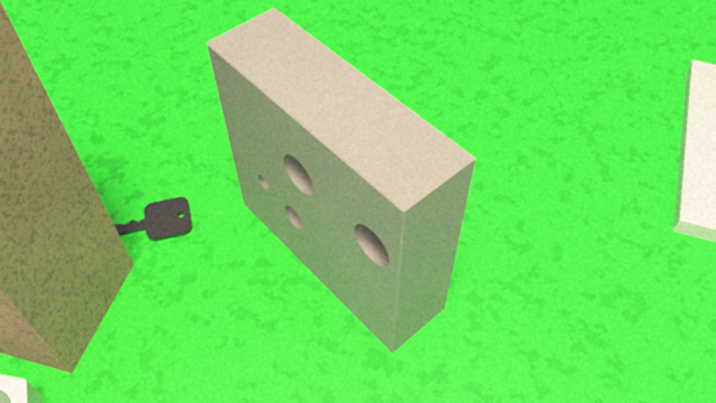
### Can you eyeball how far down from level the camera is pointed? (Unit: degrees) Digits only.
52

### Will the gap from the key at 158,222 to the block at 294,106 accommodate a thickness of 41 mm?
no

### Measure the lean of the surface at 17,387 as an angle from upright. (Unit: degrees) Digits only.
90

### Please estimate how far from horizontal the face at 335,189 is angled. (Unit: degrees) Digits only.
90

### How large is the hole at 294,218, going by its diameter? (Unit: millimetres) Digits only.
13

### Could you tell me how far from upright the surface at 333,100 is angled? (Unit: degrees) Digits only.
90

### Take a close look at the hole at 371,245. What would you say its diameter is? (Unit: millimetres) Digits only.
19

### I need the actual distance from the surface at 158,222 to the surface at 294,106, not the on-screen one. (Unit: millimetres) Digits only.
127

